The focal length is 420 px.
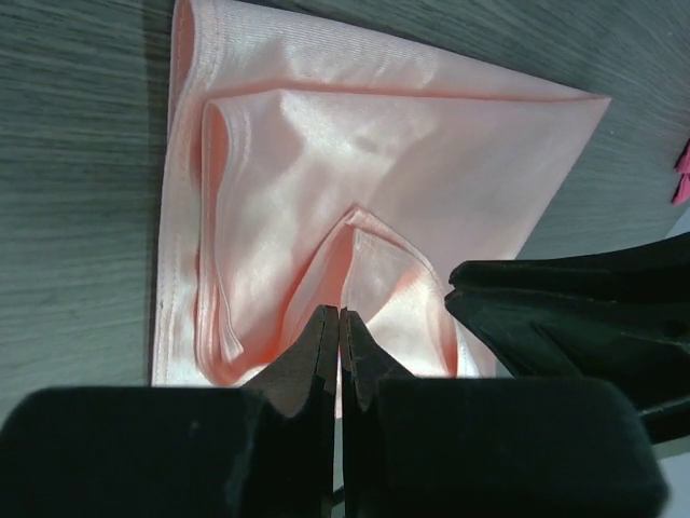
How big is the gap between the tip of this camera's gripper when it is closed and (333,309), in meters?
0.013

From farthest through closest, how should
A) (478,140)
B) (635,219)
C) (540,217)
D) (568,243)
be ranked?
(635,219) > (568,243) > (540,217) > (478,140)

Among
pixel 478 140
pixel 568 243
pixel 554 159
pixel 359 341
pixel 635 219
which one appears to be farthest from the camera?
pixel 635 219

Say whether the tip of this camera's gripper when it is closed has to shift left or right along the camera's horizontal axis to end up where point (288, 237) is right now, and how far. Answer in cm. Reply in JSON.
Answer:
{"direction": "left", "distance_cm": 2.1}

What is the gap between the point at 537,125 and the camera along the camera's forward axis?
9.32 inches

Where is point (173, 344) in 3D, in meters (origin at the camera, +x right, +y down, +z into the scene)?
(-0.070, 0.034, 0.171)

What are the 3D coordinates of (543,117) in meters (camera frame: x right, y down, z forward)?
(0.111, -0.081, 0.235)

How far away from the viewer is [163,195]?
134 mm

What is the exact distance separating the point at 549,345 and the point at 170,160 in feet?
0.534

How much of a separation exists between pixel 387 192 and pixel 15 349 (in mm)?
155

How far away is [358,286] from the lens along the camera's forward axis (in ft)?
0.719

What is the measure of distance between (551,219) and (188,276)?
284 mm

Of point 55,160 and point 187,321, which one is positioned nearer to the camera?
point 55,160

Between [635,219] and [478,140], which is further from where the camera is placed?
[635,219]

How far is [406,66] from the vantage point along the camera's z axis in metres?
0.161

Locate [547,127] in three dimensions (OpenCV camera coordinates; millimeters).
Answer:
(117, -77, 244)

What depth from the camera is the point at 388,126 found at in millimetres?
175

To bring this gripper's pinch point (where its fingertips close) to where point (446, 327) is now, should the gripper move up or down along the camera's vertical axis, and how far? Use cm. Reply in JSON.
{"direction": "down", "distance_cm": 2.6}

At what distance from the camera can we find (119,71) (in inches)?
4.24

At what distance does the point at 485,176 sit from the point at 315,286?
0.118 m

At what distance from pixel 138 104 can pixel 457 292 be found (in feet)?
0.450

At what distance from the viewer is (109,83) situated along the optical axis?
0.354ft

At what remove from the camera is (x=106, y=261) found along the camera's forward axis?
13.6 cm

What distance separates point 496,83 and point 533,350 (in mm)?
123

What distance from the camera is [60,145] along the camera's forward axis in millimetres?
109

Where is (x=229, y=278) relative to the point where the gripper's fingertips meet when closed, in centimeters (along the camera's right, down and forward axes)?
(-4.3, -1.1, 1.9)
